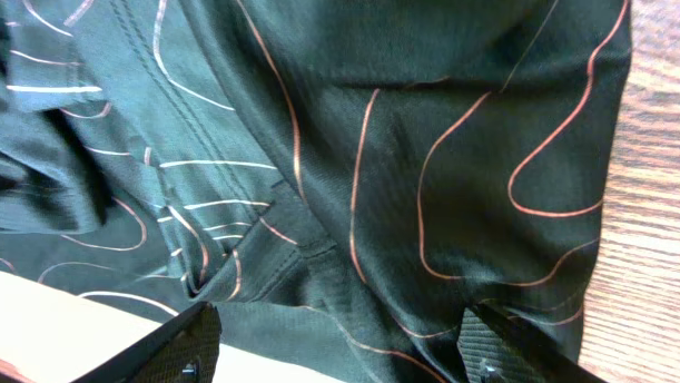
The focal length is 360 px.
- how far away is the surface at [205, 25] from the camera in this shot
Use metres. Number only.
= 0.082
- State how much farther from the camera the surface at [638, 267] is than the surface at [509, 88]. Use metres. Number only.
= 0.023
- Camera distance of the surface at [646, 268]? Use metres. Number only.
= 0.106
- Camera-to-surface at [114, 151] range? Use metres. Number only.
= 0.146
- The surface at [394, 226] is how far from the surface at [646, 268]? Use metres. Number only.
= 0.081
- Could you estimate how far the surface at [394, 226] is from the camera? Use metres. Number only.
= 0.088
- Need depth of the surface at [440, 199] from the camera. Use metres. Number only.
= 0.088
